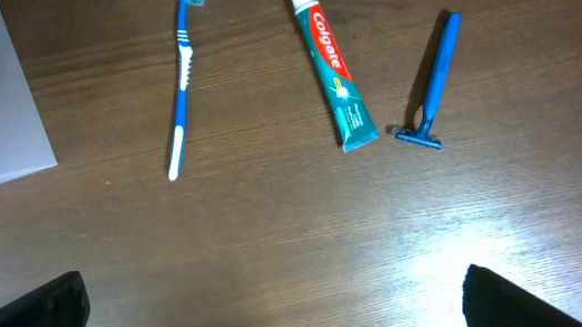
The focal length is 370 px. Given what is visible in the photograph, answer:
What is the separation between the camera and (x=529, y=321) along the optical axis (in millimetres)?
73

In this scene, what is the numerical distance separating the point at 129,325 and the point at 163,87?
0.230m

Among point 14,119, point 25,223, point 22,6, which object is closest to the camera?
point 14,119

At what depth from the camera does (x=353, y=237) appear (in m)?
0.341

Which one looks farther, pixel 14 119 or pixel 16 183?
pixel 16 183

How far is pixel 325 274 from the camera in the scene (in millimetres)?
344

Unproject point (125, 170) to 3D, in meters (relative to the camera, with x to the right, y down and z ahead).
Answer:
(-0.153, 0.007, 0.324)

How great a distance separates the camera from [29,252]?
0.328 m

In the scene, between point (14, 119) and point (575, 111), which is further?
point (575, 111)

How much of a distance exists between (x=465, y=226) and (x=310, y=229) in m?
0.142

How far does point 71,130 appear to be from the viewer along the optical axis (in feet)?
1.043

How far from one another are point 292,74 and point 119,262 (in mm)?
238

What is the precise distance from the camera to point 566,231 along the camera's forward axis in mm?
350

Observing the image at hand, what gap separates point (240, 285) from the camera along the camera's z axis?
0.341 metres

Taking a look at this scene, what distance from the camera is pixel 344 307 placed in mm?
348

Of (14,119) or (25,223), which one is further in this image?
(25,223)

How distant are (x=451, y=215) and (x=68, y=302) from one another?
32.9 centimetres

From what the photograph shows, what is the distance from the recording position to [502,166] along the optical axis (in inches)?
13.40

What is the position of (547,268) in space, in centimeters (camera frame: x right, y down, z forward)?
(23.5, 9.6, 35.3)

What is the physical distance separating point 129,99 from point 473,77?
30.6 centimetres

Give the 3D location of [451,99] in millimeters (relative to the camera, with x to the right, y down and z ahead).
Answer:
(141, -57, 331)

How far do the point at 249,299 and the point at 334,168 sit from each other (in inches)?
5.80

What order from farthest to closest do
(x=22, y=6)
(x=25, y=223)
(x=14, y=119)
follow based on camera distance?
(x=25, y=223)
(x=22, y=6)
(x=14, y=119)
